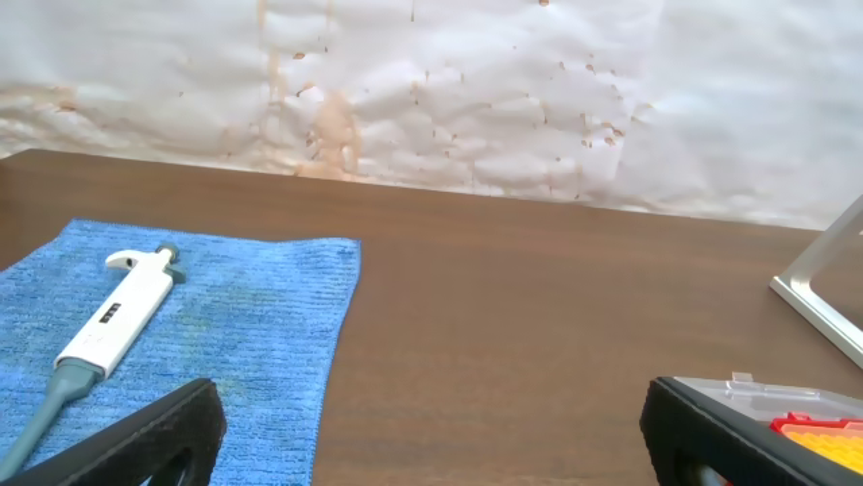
In the photo, the blue cloth at pixel (x=240, y=330) is found to the left of the gripper.
The forward offset of the blue cloth at pixel (x=240, y=330) from the gripper's fingertips along the gripper's pointing direction is 19.4 centimetres.
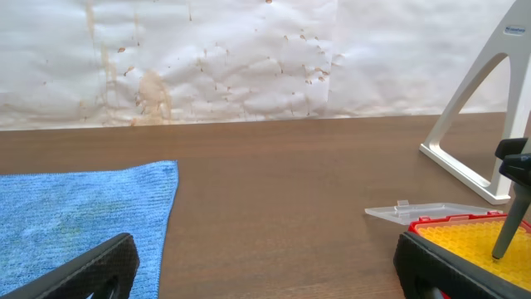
In the photo, the blue cloth at pixel (x=67, y=210) is found to the left of the gripper.
The forward offset of the blue cloth at pixel (x=67, y=210) from the gripper's fingertips along the gripper's pointing direction is 19.0 centimetres.
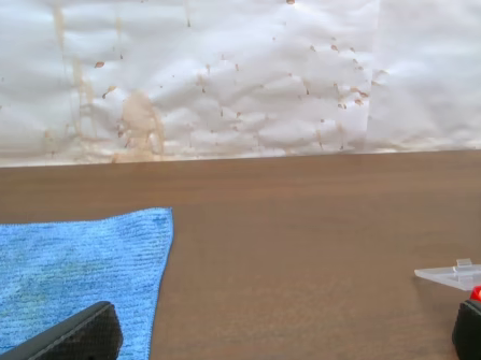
In the photo, the blue cloth at pixel (x=29, y=272) is found to the left of the gripper.
The forward offset of the blue cloth at pixel (x=29, y=272) from the gripper's fingertips along the gripper's pointing direction is 19.0 centimetres.
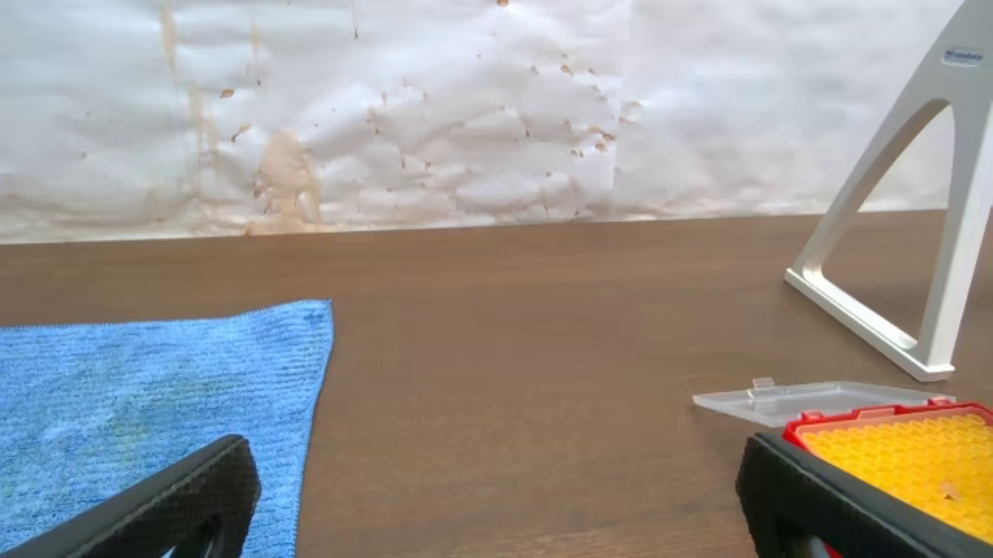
In the photo, the blue cloth at pixel (x=126, y=392) is found to the left of the gripper.
The forward offset of the blue cloth at pixel (x=126, y=392) from the gripper's fingertips along the gripper's pointing direction is 19.0 centimetres.
